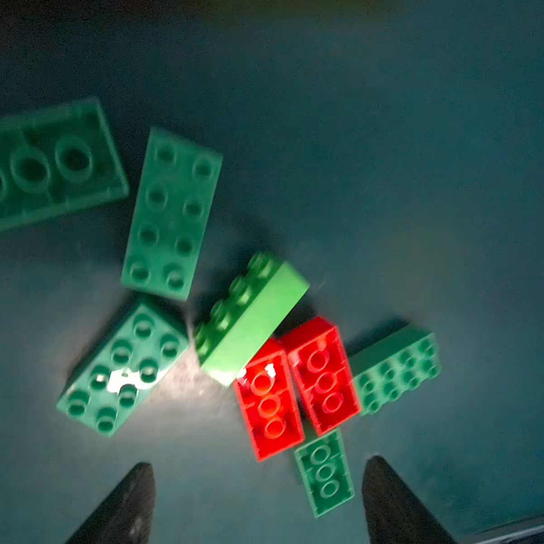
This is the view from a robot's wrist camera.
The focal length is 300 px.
### Which way would you flick the red lego located at column 262, row 384, right or left from the camera's view, to widen its gap to the green brick located at column 17, row 171?
right

### Which way would you flick the red lego located at column 262, row 384, right or left from the camera's view, to shrink its gap to the green brick located at column 17, row 171?
left

